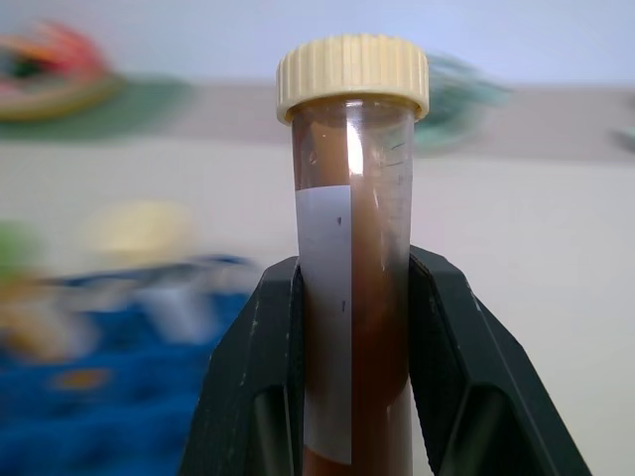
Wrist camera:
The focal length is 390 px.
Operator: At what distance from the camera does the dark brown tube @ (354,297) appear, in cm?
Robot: 7.6
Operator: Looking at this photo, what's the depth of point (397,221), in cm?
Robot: 7.8
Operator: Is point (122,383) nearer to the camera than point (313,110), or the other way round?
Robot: point (313,110)
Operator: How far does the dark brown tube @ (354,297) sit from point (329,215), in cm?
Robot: 1.7
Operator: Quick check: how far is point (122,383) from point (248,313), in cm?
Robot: 15.4
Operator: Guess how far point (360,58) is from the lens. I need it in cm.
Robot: 7.1
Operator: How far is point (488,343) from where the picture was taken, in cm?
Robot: 6.2
